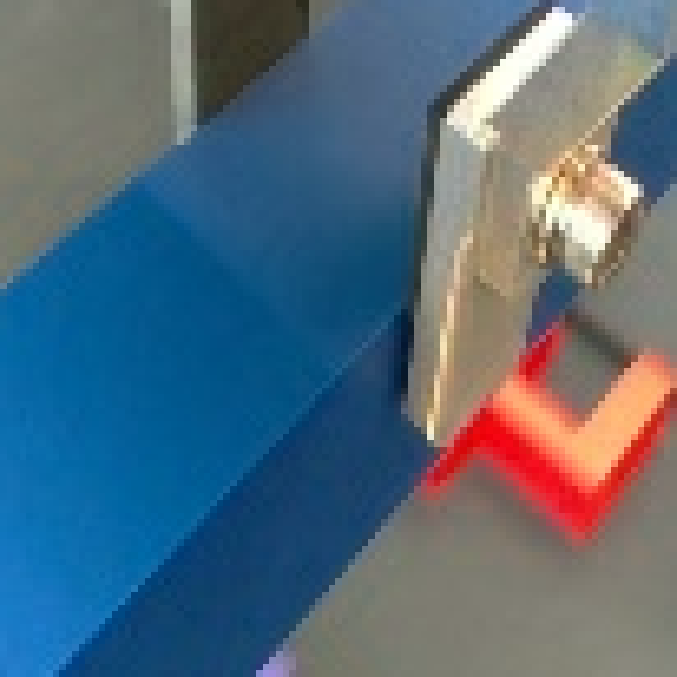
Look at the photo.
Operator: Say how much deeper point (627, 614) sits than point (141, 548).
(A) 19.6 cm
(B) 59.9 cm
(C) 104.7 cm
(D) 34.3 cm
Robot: D
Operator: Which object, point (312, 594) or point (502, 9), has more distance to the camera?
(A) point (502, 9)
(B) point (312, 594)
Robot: A
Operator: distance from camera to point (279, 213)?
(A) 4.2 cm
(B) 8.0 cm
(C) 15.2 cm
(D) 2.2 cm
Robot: C
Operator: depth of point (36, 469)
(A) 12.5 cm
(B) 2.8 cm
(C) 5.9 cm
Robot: A
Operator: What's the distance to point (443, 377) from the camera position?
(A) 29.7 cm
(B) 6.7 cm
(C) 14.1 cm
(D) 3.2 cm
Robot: C
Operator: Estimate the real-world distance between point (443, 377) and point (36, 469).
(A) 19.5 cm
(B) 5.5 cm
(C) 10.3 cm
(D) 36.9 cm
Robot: B
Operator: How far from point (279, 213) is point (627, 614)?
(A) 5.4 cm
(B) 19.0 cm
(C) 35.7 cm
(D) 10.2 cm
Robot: C
